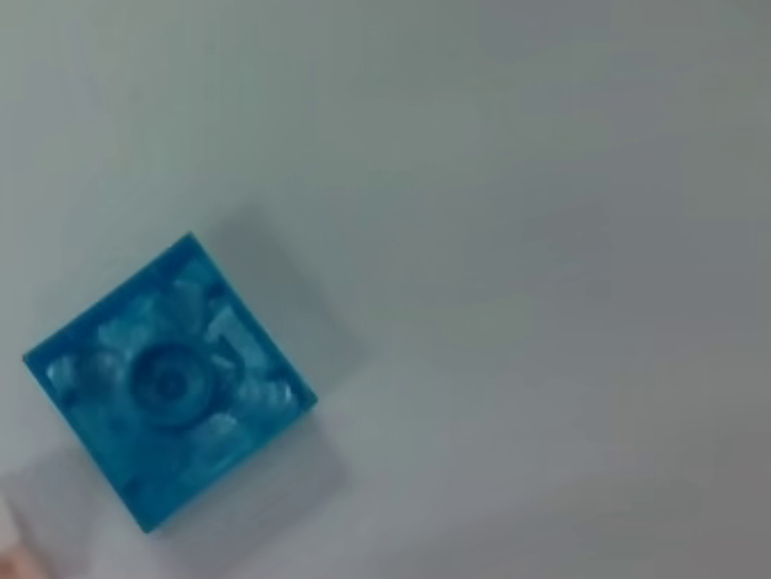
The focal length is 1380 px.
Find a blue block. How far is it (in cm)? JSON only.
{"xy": [175, 387], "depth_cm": 19.7}
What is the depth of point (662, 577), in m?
0.20
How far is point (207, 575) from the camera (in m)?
0.20
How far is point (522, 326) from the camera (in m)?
0.21
